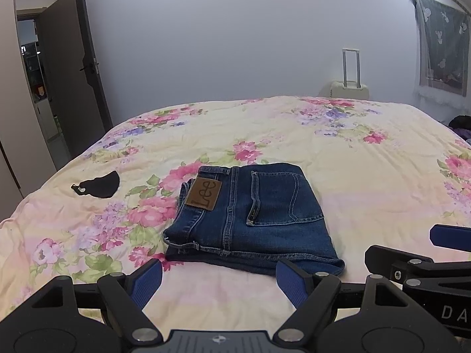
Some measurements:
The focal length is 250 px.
Could you estimate how far the floral bedspread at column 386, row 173 is from the camera?
19.8 inches
Depth reading at the brown leather label?
17.9 inches
The brown leather label — how wide is it in reality?
2.1 inches
Quick one: depth of the jeans?
15.8 inches
